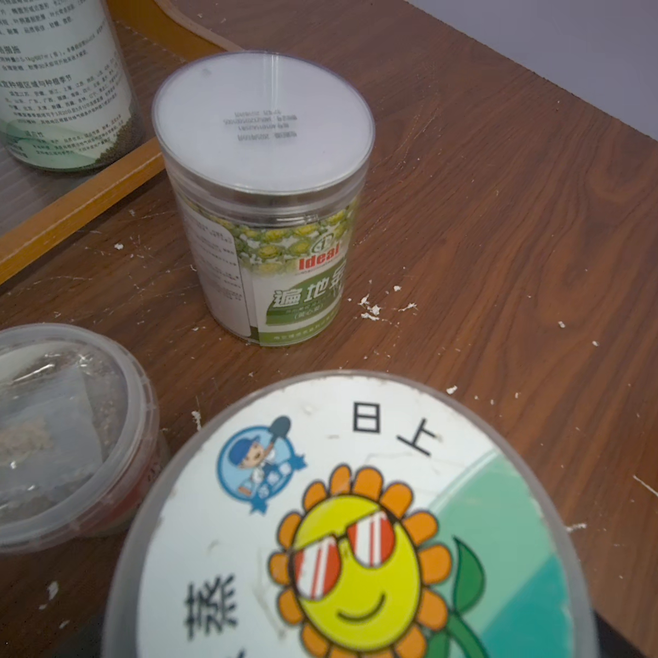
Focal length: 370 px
Tell me the horizontal and vertical moves to align the end effector with the white-lidded jar at (262, 124).
=> 31 millimetres left / 98 millimetres up
How far should the end effector advance along its axis to be level with the white-lidded jar at (262, 124)?
=> 103 millimetres
